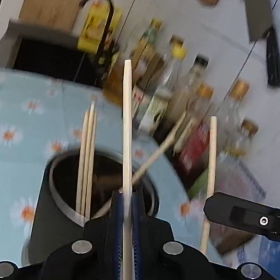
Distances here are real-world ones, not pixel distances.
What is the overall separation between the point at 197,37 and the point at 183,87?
0.182 metres

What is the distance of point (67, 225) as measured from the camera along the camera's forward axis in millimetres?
177

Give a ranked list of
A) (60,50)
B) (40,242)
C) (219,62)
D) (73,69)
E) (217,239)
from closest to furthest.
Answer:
(40,242) < (217,239) < (219,62) < (60,50) < (73,69)

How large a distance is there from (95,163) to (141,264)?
183 millimetres

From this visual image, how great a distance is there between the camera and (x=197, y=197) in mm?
443

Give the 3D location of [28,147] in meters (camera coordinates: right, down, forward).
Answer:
(-0.208, 0.014, 0.438)

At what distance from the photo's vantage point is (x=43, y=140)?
1.551 feet

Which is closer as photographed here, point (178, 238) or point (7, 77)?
point (178, 238)

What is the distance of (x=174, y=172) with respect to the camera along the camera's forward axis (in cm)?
53.1

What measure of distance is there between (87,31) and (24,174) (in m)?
0.858

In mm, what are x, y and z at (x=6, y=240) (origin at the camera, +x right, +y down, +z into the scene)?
(-174, 133, 278)

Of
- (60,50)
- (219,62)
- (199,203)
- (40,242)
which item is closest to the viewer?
(40,242)

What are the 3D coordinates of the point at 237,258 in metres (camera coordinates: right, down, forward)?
(0.157, 0.189, 0.350)

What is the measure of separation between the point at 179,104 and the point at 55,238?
0.449 m

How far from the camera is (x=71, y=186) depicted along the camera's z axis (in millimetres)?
239

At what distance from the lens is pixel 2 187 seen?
0.342 metres

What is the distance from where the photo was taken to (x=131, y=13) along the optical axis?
1079 mm

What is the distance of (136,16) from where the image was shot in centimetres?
101.5

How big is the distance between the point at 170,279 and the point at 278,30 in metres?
0.509

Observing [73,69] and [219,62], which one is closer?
[219,62]

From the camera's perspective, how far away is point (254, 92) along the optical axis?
467 millimetres

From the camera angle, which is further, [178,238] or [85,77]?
[85,77]

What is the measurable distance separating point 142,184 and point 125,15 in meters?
1.073
